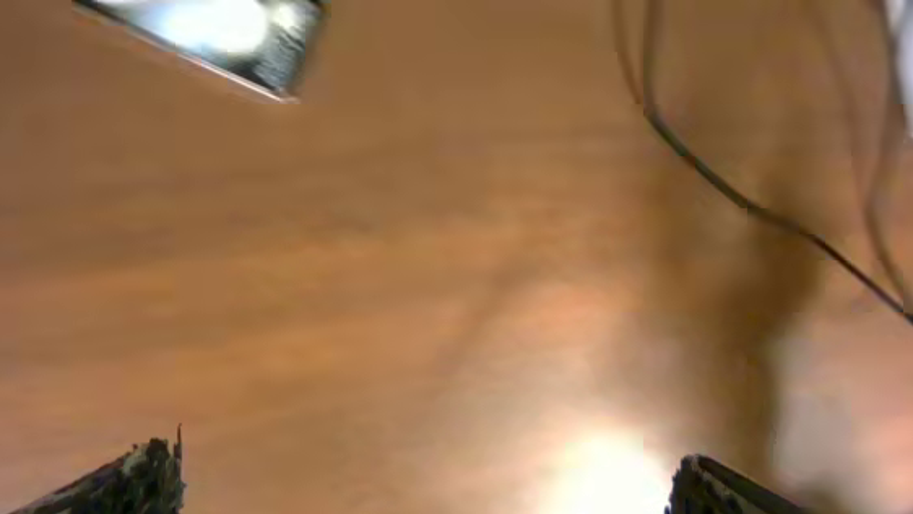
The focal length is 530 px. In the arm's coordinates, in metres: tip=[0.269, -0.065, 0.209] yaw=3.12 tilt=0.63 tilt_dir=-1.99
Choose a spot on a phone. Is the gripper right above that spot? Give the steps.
Phone: at (246, 38)
Spot straight below the gripper: (330, 393)
Error right in the picture ~ -0.057 m
Error up in the picture ~ 0.208 m
Picture right, in the arm's axes = (cos(yaw), sin(yaw)) = (cos(3.12), sin(3.12)) = (-1.000, 0.022)
Picture up, in the arm's axes = (-sin(yaw), cos(yaw)) = (-0.022, -1.000)
Move = error right * picture right + error up * picture up = -0.057 * (-1.000, 0.022) + 0.208 * (-0.022, -1.000) = (0.052, -0.209) m
Goal = tip + move = (0.269, -0.065) + (0.052, -0.209) = (0.321, -0.274) m
Distance to move = sqrt(0.052**2 + (-0.209)**2) = 0.215 m
Lined up (within 0.02 m)? 0.215 >= 0.02, so no
